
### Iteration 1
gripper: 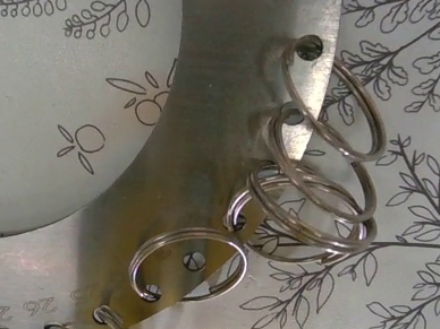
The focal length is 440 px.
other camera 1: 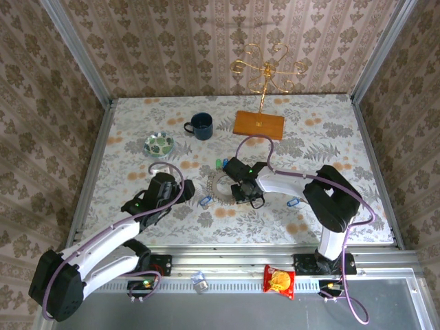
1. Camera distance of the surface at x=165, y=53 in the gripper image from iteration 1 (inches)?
3.3
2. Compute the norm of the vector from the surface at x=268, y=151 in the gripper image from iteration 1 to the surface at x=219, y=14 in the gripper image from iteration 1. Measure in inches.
1.0

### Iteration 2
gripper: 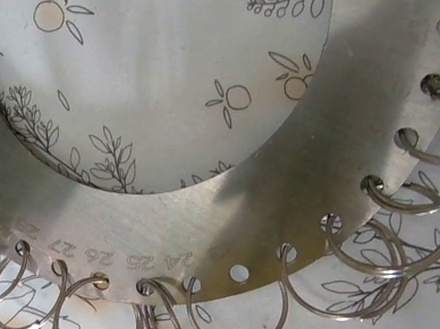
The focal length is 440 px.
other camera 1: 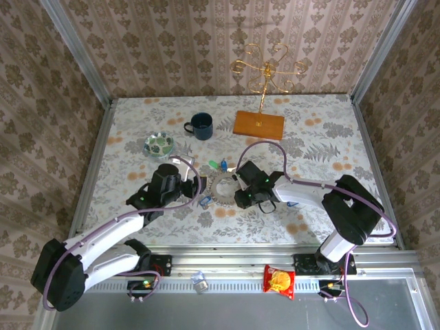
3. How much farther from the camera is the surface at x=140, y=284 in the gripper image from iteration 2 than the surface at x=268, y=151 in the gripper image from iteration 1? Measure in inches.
0.9
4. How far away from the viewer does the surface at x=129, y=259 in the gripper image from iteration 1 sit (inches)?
3.4
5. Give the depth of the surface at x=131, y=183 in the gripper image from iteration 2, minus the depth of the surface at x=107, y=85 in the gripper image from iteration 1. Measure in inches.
1.0
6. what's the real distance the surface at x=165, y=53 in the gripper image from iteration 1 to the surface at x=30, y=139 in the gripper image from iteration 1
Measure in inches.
1.2
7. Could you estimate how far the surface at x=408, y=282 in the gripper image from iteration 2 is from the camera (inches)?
3.9
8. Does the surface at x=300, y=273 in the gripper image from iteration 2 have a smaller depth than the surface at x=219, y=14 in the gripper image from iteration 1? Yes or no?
no
